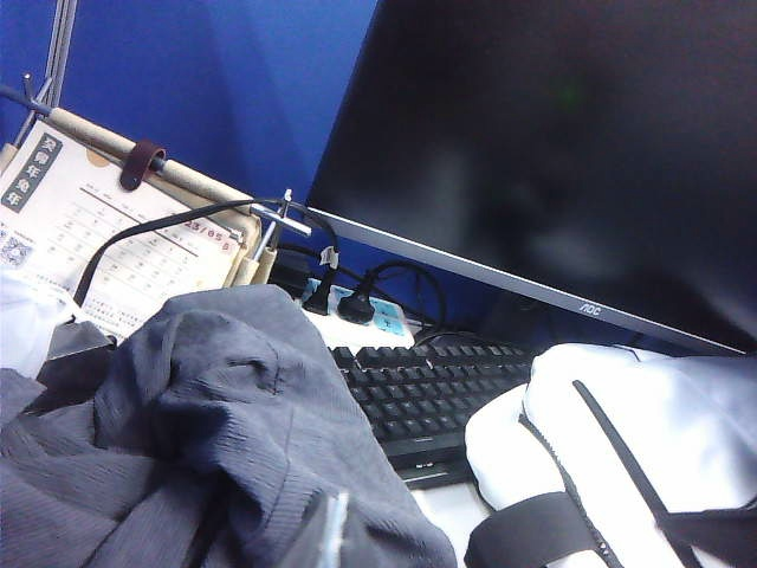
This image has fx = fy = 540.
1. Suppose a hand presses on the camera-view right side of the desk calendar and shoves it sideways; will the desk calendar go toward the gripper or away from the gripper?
Away from the gripper.
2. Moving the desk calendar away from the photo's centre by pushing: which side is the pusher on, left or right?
Right.
